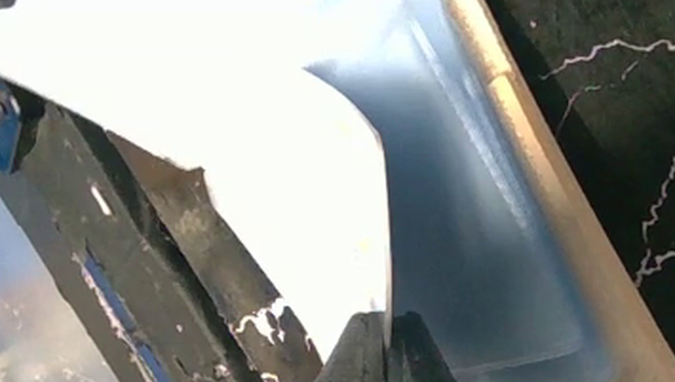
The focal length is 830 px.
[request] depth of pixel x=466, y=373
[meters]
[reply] 0.15 meters.
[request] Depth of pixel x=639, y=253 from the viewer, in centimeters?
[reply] The camera is 12 centimeters from pixel x=639, y=253.
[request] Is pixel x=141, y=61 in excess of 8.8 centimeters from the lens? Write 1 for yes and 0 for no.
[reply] 1
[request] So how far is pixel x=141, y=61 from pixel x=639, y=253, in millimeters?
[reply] ~105 millimeters
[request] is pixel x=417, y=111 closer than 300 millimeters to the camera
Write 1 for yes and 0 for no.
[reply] 1
